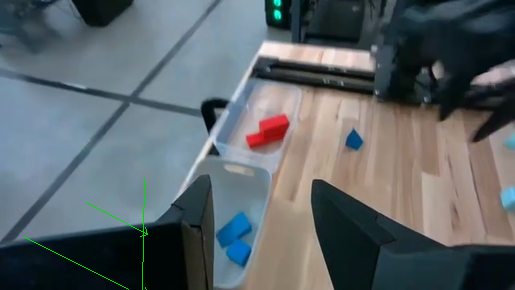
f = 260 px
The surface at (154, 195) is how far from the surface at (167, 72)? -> ~120 cm
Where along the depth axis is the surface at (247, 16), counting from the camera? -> ~276 cm
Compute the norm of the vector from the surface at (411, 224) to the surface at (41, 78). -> ~305 cm
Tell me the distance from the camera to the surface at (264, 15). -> ~276 cm
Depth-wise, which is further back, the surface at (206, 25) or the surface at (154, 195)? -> the surface at (206, 25)
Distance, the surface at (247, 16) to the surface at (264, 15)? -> ~17 cm
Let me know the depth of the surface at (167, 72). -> ~226 cm
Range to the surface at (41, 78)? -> ~236 cm
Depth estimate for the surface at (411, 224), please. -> ~45 cm
